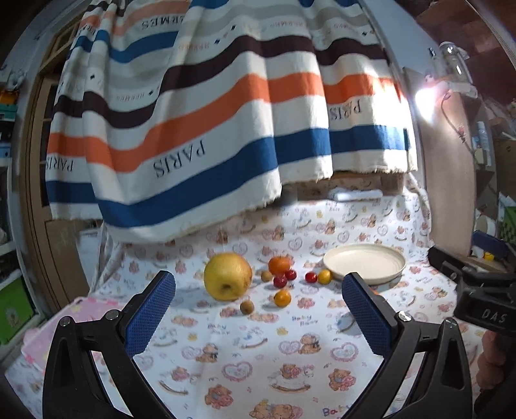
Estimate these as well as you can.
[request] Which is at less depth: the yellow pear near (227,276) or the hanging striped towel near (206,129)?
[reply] the yellow pear
